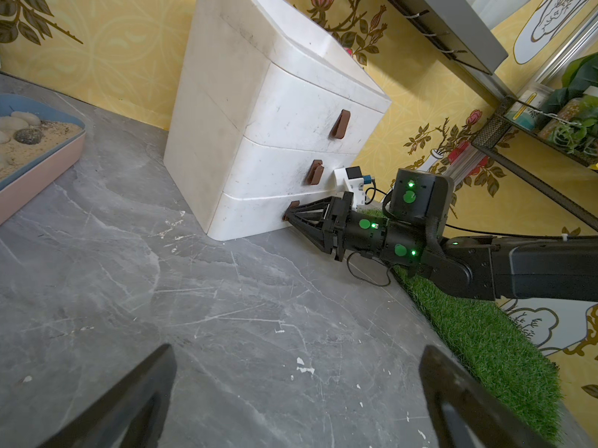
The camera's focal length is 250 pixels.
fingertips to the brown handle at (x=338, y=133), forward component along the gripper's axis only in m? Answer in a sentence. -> The approach depth from the fingertips to the brown handle at (x=338, y=133) is about 0.310 metres.
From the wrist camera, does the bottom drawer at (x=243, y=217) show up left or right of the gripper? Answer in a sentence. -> To bring the tool in line with the bottom drawer at (x=243, y=217), nudge it left.
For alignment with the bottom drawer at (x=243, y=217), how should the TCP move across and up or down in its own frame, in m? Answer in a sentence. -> To center the bottom drawer at (x=243, y=217) on the tool axis, the gripper moves 0.073 metres left and 0.076 metres down.
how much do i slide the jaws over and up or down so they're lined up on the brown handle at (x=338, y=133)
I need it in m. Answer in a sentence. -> Aiming the tool tip at the brown handle at (x=338, y=133) without moving forward requires 0.063 metres right and 0.027 metres up.
